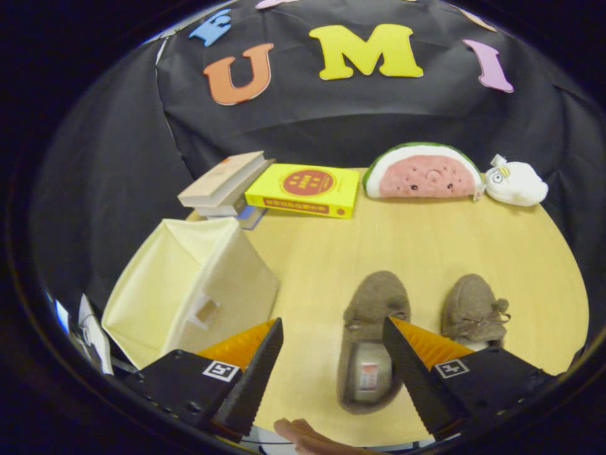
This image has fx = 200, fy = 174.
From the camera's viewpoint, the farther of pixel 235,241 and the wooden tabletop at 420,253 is the wooden tabletop at 420,253.
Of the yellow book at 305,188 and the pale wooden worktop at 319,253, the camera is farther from the yellow book.
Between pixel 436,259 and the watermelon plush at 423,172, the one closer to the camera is pixel 436,259.
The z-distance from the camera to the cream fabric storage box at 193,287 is 168 mm.
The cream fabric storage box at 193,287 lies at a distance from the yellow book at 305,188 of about 372 mm.
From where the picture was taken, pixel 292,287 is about 330 mm away.
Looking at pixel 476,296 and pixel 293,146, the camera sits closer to pixel 476,296.
